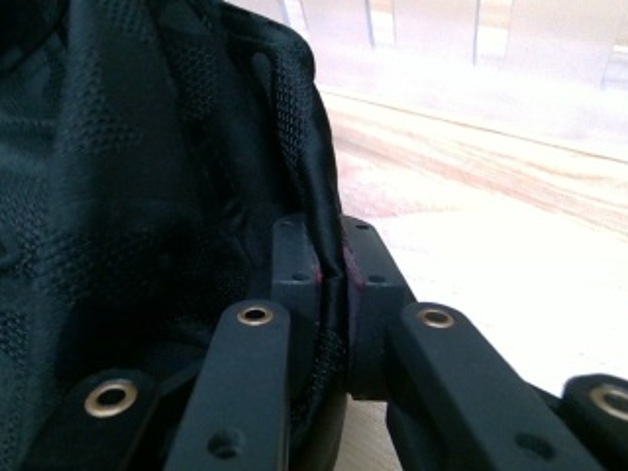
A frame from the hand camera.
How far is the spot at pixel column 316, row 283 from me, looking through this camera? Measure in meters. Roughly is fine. 0.08 meters
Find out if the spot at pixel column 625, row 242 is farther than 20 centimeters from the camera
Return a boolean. false
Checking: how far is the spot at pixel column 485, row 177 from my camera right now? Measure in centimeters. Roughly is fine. 17 centimeters
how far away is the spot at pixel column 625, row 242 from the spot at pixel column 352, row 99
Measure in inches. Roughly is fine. 5 inches
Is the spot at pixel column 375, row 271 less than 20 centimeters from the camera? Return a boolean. true
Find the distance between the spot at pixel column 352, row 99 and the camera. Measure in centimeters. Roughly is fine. 20 centimeters
